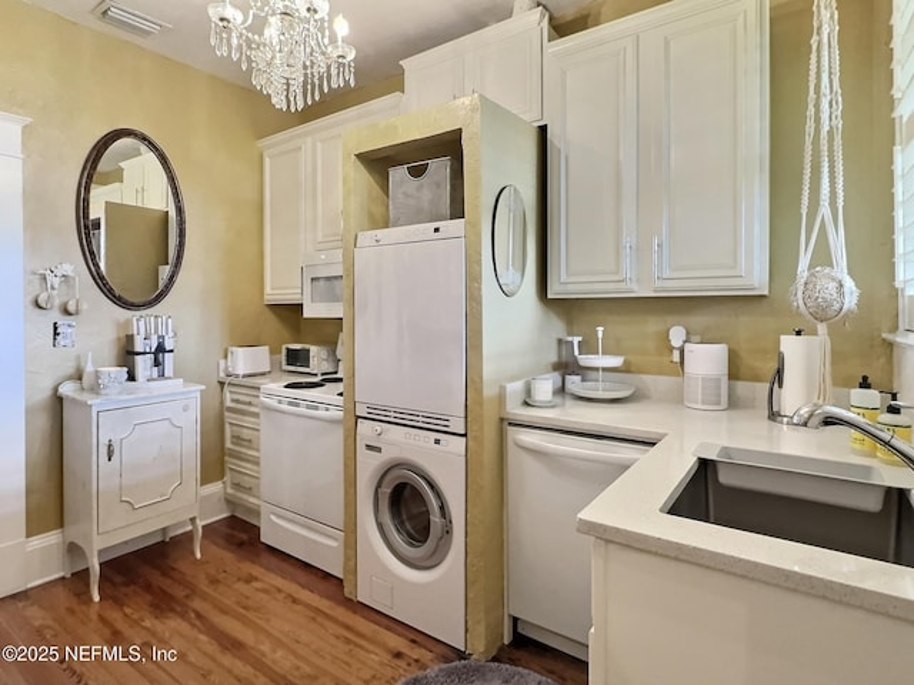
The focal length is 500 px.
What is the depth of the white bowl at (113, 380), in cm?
256.2
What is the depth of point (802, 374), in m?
1.729
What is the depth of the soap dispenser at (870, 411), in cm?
140.5
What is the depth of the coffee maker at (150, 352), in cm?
285.8
